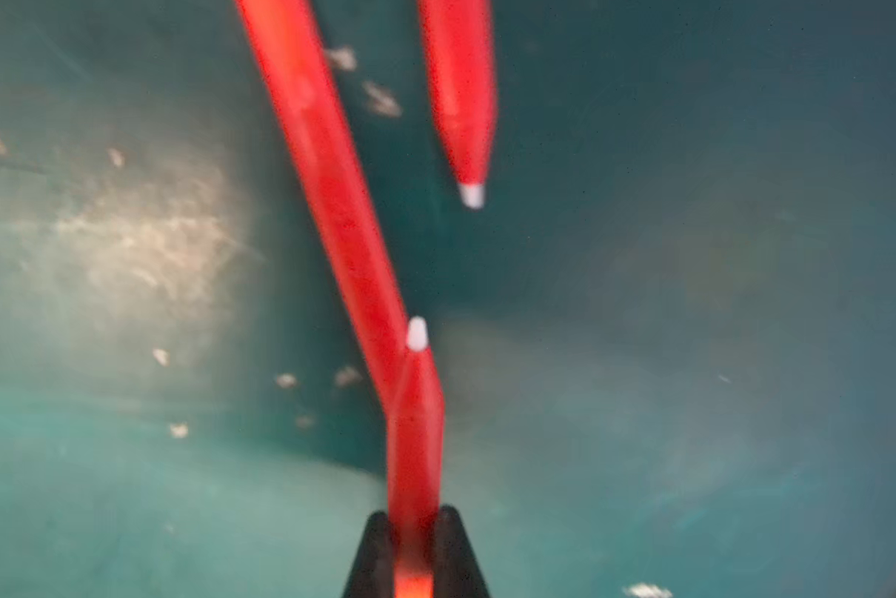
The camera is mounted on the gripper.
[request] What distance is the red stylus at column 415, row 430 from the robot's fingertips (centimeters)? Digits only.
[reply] 2.5
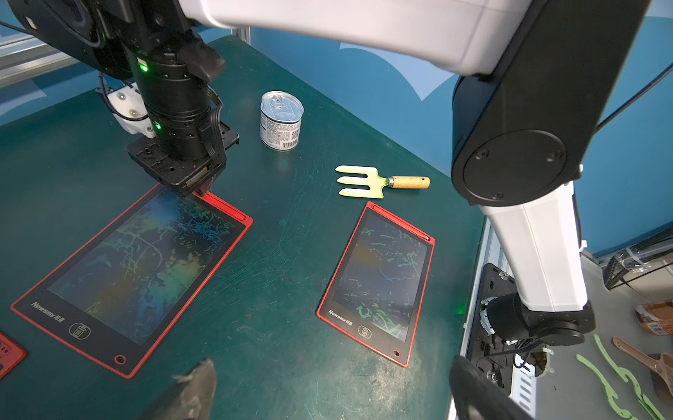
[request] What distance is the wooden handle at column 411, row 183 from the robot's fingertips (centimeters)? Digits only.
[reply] 42.5
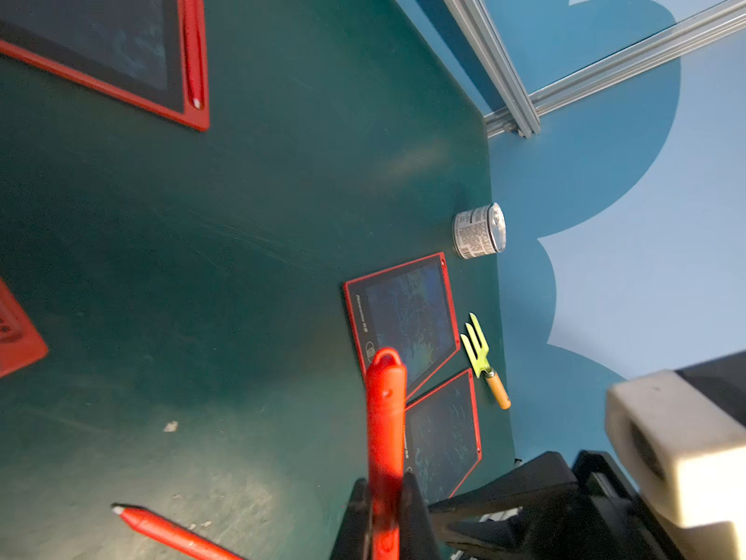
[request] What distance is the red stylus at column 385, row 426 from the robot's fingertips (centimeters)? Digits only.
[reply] 2.7
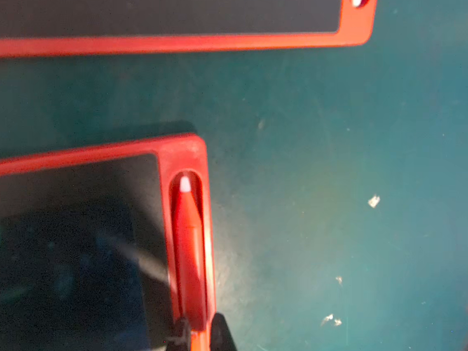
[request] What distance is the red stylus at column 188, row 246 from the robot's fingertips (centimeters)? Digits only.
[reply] 3.0
